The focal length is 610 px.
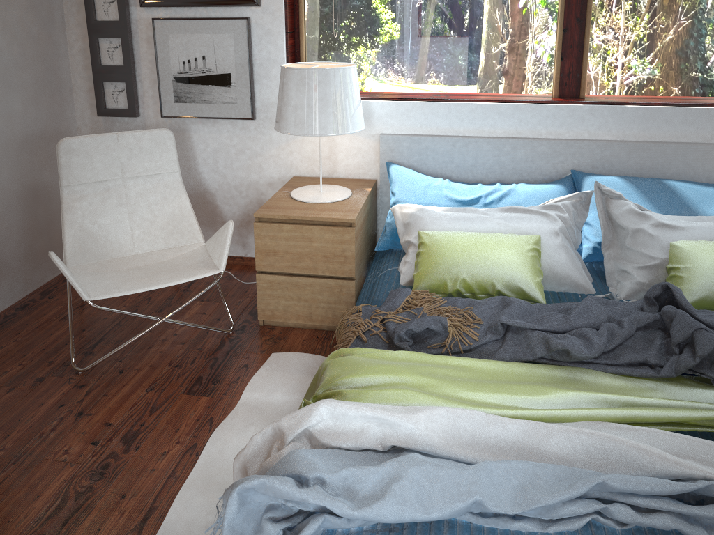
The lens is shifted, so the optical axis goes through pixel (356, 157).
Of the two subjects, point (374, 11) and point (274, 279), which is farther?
point (374, 11)

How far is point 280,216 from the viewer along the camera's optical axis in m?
2.50

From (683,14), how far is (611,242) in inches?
45.5

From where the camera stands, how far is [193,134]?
3.16 m

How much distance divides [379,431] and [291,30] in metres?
2.08

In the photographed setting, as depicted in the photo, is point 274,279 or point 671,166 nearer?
point 274,279

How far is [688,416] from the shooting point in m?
1.45

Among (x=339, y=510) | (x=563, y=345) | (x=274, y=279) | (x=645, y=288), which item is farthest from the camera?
(x=274, y=279)

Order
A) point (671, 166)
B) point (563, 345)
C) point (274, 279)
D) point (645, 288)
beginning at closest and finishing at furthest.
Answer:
point (563, 345) → point (645, 288) → point (274, 279) → point (671, 166)

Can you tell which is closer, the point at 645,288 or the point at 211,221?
the point at 645,288

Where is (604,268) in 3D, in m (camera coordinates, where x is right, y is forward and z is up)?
(1.01, 2.48, -0.45)

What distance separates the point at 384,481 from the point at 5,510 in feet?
3.73

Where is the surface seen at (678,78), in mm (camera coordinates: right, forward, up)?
(1492, 2827, 367)

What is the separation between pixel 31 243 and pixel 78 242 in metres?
0.57

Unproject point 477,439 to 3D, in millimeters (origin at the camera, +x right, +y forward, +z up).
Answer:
(281, 1413, -657)

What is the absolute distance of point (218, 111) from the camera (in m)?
3.08

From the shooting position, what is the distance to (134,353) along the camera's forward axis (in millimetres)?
2428

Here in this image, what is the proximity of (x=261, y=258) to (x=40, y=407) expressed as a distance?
94 cm

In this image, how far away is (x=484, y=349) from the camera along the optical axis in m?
1.78

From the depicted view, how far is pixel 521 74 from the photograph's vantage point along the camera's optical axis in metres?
2.95

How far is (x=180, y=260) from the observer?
261 cm

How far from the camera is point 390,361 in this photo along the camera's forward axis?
1677 mm

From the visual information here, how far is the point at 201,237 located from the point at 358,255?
0.74 metres
